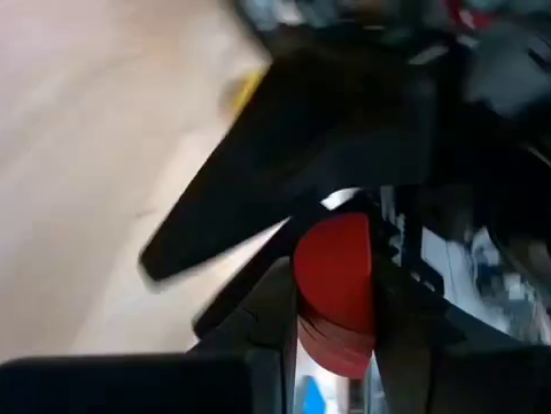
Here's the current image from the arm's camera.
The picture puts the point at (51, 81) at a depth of 8.8 inches.
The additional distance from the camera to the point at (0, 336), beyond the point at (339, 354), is 3.1 inches.
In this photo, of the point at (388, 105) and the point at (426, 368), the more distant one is the point at (388, 105).
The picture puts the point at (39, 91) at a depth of 8.5 inches.
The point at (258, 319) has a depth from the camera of 2.7 inches.
